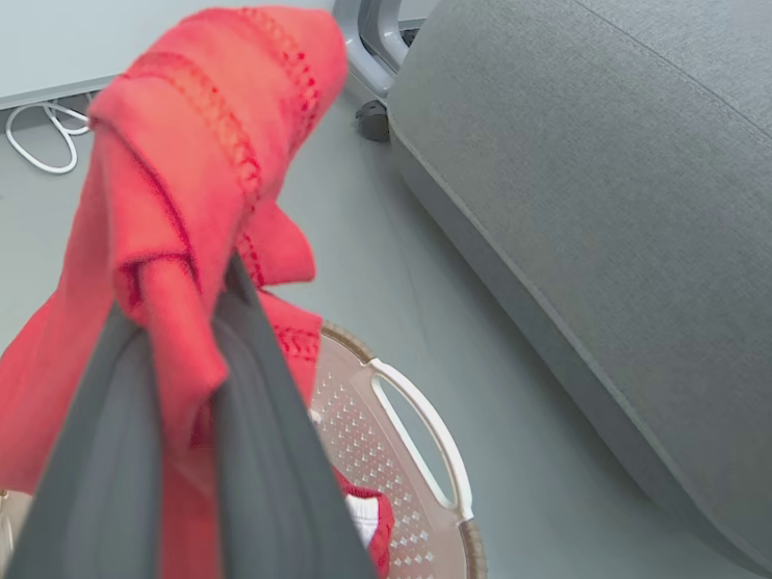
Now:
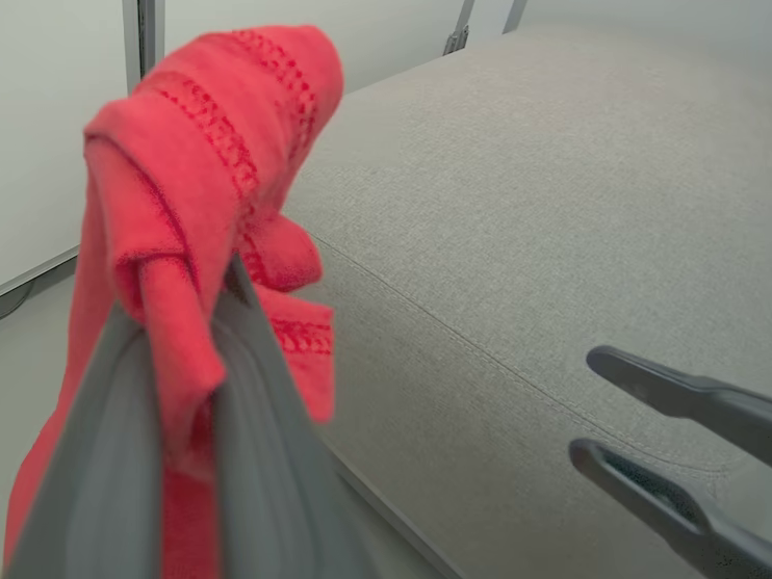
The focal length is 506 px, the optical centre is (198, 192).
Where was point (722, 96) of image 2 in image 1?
out of view
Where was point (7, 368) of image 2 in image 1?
hidden
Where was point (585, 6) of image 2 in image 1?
out of view
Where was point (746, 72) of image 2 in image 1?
out of view
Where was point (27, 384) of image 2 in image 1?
hidden
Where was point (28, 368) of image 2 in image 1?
hidden
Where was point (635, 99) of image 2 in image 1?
out of view
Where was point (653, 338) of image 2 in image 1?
out of view
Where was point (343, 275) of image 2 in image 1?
[668, 92]
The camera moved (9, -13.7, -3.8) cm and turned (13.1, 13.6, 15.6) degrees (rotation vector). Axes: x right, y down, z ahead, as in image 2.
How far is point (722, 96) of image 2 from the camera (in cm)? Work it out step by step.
Same point in image 1: out of view, so can't triangulate
Depth by eye ~ 73.4 cm
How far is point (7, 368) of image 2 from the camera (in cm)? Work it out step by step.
Same point in image 1: hidden, so can't triangulate
Depth by eye ~ 76.0 cm
